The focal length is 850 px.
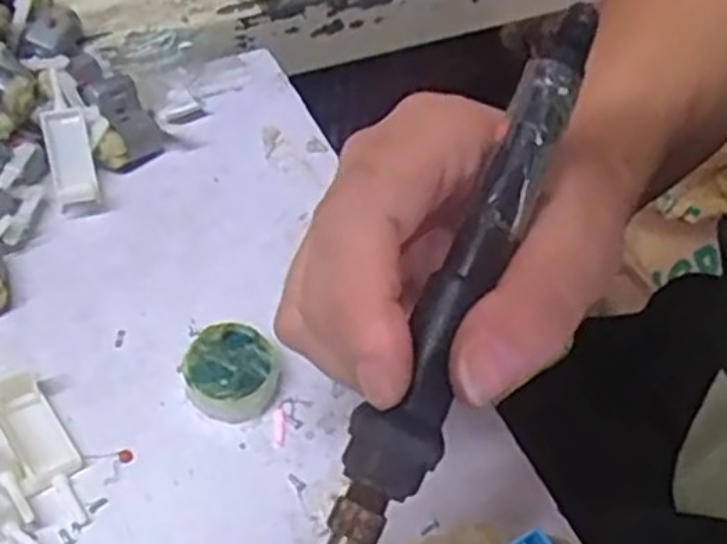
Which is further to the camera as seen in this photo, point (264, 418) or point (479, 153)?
point (264, 418)

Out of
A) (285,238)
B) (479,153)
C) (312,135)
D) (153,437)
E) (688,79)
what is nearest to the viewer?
(479,153)

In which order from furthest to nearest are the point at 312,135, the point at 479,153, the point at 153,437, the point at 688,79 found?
the point at 312,135 > the point at 688,79 > the point at 153,437 > the point at 479,153

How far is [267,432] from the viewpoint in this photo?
0.973ft

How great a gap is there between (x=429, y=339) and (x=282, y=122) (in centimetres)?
21.9

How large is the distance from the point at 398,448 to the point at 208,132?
237 mm

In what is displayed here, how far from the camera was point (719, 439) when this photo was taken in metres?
0.35

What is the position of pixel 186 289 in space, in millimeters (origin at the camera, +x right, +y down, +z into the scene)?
(-71, 7, 335)

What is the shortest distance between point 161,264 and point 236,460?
0.312 ft

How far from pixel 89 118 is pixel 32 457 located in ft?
0.49

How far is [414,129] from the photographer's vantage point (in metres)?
0.21

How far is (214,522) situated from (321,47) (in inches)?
11.07

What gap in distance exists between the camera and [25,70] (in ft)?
1.25

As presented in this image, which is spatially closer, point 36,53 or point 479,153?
point 479,153

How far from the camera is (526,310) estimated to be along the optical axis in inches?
7.75

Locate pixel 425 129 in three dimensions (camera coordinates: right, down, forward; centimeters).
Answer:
(1.5, -3.5, 21.3)

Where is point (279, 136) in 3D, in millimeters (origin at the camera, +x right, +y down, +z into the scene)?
(-39, -61, 392)

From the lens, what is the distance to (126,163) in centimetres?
36.8

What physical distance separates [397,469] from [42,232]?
217 mm

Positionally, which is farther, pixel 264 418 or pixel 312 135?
pixel 312 135

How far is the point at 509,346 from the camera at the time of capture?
19.4cm

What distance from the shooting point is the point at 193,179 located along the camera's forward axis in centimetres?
37.3

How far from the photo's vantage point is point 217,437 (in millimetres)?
294
